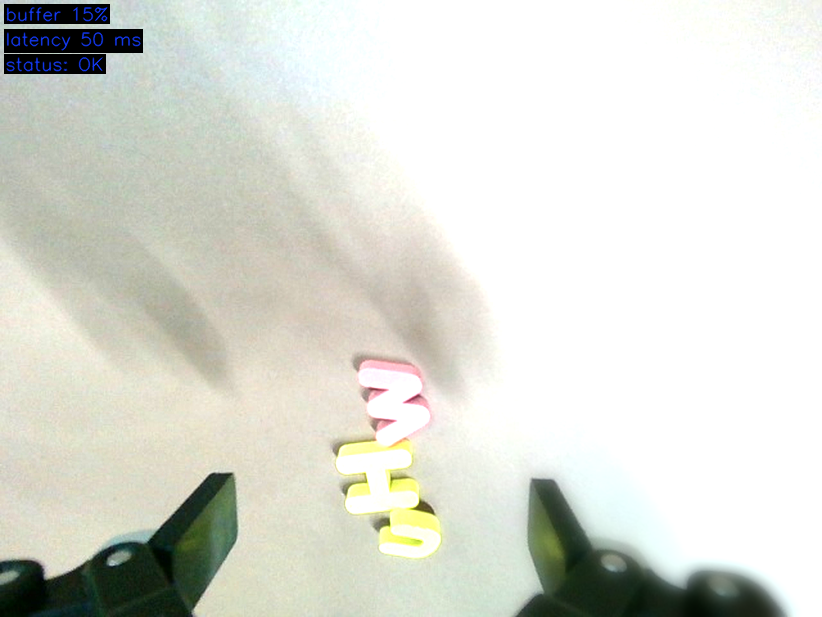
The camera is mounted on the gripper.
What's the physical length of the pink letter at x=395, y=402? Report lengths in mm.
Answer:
Approx. 32 millimeters.
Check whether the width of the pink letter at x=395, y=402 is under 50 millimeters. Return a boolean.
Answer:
True
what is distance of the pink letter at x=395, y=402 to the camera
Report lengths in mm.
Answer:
Approx. 196 millimeters.
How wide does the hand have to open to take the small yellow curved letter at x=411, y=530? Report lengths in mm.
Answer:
Approx. 27 millimeters.
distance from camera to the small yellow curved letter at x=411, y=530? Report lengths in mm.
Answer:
Approx. 211 millimeters.
